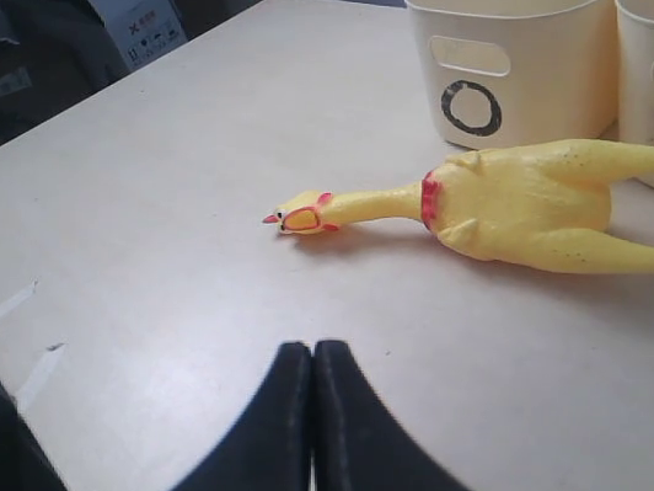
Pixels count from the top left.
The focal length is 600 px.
Prompt: Locate a large chicken and estimate the distance from the camera (inches). If it isn't there, say 'n/a'.
Response: [512, 199], 17.1 inches

